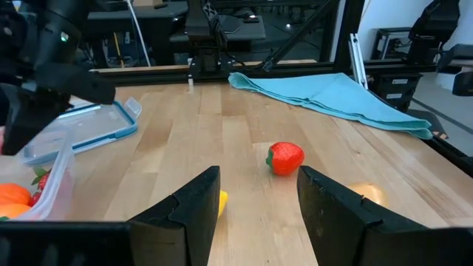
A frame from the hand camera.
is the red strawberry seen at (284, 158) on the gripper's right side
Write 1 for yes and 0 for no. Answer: 1
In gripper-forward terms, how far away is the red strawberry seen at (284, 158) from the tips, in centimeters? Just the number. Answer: 17.7
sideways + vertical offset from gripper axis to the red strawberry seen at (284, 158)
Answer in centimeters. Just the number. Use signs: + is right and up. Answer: [4.7, -7.4]
